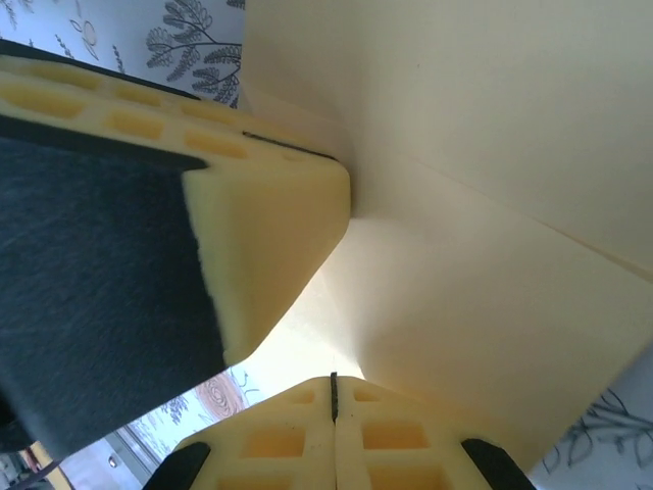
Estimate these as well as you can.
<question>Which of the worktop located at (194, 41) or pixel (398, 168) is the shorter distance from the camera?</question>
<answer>pixel (398, 168)</answer>
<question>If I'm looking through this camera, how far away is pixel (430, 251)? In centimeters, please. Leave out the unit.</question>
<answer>7.9</answer>
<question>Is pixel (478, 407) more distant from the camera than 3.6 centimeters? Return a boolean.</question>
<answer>true</answer>
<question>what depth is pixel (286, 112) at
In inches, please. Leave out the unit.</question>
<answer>3.6</answer>
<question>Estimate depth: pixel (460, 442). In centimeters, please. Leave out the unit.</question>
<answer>6.2</answer>
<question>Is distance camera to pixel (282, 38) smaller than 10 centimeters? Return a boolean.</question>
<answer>true</answer>
